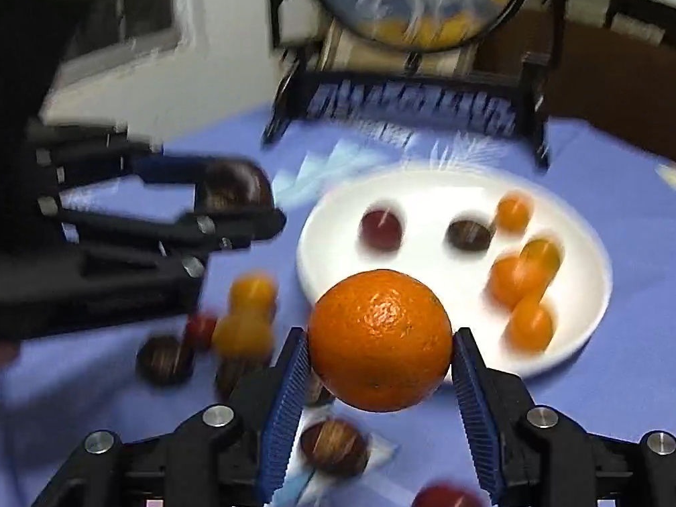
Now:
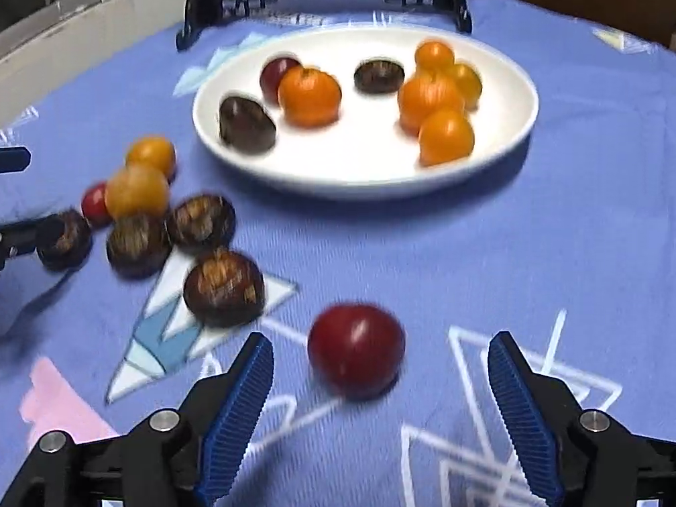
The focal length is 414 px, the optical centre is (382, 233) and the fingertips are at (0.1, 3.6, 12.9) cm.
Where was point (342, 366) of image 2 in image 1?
out of view
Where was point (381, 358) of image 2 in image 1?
out of view
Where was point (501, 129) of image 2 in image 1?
[576, 315]
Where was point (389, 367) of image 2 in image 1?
out of view
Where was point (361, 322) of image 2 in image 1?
[458, 501]
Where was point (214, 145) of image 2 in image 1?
[318, 292]
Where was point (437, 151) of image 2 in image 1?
[522, 339]
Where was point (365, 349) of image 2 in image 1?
out of view
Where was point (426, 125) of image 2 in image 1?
[514, 313]
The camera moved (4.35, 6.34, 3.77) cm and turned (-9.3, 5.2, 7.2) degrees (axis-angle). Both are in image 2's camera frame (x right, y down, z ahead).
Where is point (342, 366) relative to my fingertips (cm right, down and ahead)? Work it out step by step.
Same point in image 1: out of view, so can't triangulate
Depth ~ 14.5 cm
Right of the camera ~ -1.5 cm
Down from the camera ~ 4.8 cm
From the fingertips = (right, down, depth) - fingertips = (-1.5, 4.8, 14.5) - (0.1, 3.6, 12.9) = (-1.6, 1.2, 1.6) cm
Between the fingers? maybe
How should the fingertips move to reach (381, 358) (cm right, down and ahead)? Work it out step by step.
Same point in image 1: out of view, so can't triangulate
Depth ~ 14.6 cm
Right of the camera = (x - centre x) * depth / focal length = (381 - 382) * 14.6 / 414 = 0.0 cm
Down from the camera = (y - centre y) * depth / focal length = (358 - 233) * 14.6 / 414 = 4.4 cm
From the fingertips = (right, down, depth) - fingertips = (0.0, 4.4, 14.6) - (0.1, 3.6, 12.9) = (-0.1, 0.8, 1.7) cm
Between the fingers? maybe
